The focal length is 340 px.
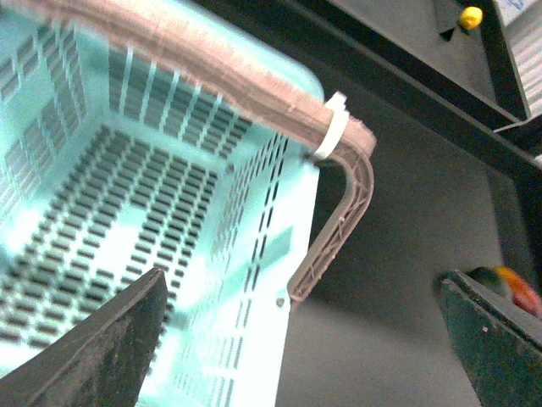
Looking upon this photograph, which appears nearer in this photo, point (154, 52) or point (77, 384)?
point (77, 384)

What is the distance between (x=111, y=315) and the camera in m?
0.076

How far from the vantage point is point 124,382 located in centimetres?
7.8

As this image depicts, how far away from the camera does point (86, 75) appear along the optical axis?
0.377m

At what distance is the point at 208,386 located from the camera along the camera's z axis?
0.942 feet

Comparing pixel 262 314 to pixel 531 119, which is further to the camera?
pixel 531 119

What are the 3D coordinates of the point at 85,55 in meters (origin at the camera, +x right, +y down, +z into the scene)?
(-0.194, -0.160, 0.352)

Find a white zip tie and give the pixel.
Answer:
[332, 127]

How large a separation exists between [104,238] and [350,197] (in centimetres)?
30.9

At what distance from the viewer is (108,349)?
2.80 inches

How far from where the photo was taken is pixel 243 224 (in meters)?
0.380

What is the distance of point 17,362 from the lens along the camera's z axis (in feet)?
1.019

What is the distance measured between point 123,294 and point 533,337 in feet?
0.305

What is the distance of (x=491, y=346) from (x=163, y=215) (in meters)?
0.404

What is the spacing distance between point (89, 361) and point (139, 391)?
0.090 ft

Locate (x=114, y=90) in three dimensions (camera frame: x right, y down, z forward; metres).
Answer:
(-0.191, -0.144, 0.412)

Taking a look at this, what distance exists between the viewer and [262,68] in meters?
0.176
